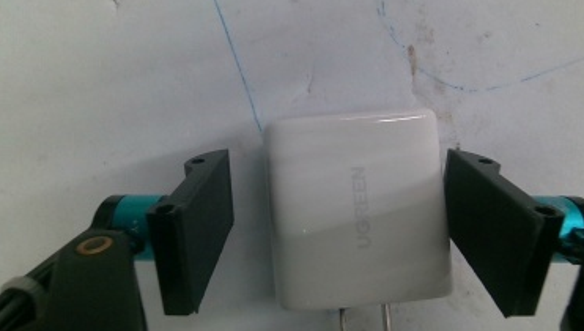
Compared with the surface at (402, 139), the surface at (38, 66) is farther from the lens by 36 mm.
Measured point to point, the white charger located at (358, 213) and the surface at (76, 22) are 118 mm apart.
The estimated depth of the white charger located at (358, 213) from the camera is 86 mm.
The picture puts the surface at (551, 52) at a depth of 115 mm.
